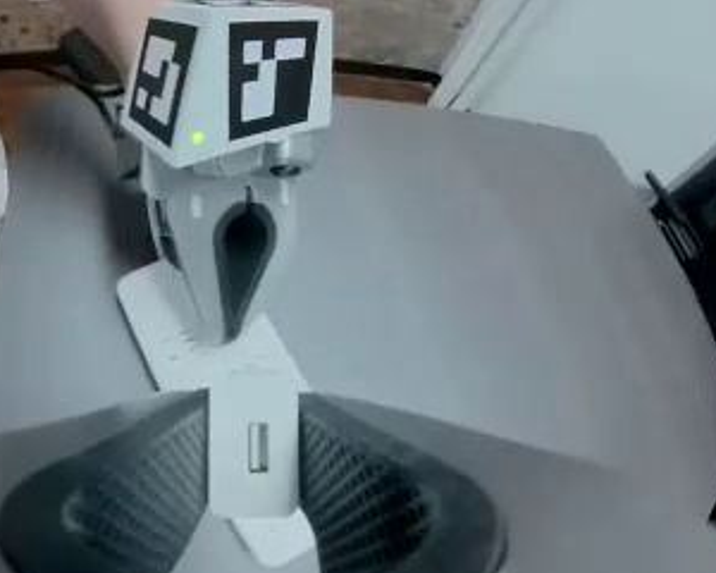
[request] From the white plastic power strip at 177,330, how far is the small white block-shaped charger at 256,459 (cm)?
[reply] 14.6 cm
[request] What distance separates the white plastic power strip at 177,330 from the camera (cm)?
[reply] 21.4 cm
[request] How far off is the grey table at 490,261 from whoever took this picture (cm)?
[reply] 40.3 cm
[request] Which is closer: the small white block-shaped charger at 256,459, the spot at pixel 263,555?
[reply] the small white block-shaped charger at 256,459
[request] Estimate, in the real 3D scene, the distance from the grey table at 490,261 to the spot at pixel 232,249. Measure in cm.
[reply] 28.9 cm
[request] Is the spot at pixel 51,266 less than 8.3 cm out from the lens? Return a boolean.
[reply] false
